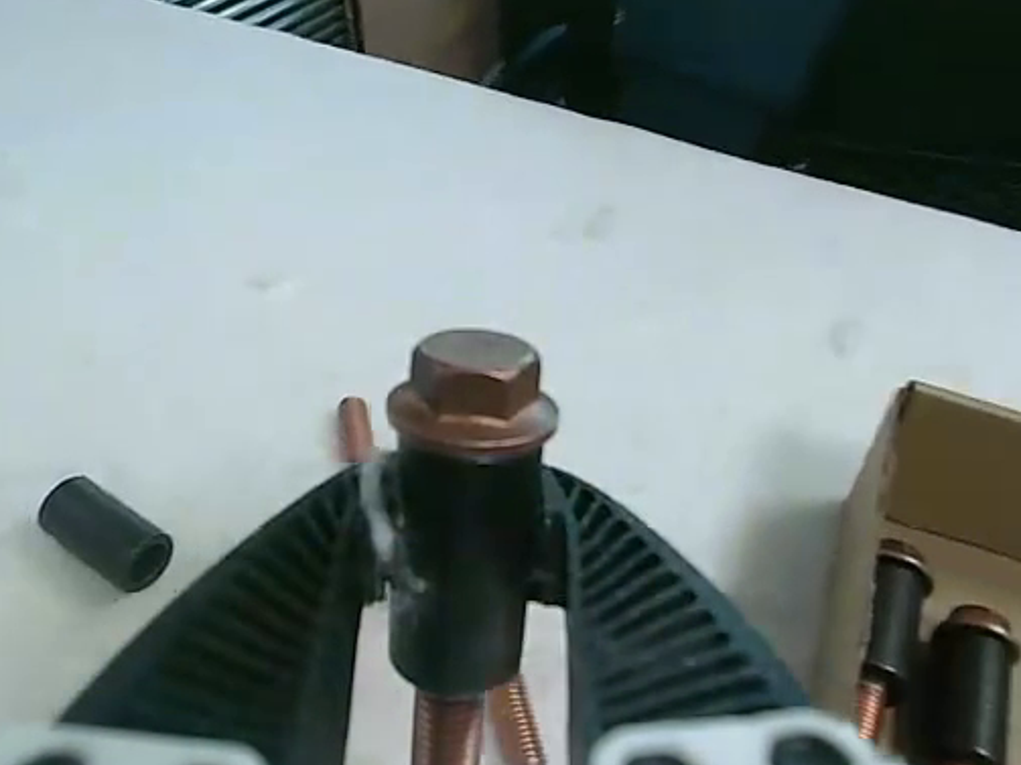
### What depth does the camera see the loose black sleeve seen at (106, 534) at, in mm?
232 mm

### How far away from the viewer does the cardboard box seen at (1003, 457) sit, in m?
0.246 m

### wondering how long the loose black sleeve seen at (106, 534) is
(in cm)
3.8 cm

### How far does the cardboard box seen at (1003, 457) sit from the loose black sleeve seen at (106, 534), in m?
0.235 m

